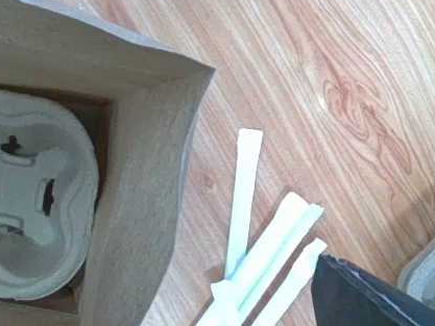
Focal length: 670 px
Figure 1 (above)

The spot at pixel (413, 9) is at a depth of 45.6 cm.
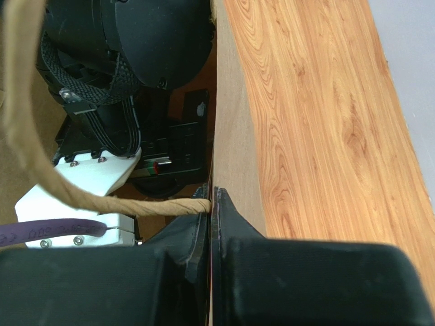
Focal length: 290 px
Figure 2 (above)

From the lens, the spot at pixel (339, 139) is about 56.5 cm away.
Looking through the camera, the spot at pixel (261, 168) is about 49.3 cm away.
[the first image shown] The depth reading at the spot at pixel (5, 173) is 37.5 cm.
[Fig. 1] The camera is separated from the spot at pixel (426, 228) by 46.3 cm.
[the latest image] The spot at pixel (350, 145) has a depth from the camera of 57.0 cm.
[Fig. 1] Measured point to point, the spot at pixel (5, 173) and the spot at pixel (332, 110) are 21.0 cm apart.
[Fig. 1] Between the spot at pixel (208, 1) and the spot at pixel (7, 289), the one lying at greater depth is the spot at pixel (208, 1).
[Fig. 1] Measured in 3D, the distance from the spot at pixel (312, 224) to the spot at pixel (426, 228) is 8.0 cm.
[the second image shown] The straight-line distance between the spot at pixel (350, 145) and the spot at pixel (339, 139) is 2.6 cm.
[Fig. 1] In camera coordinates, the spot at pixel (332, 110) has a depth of 44.6 cm.
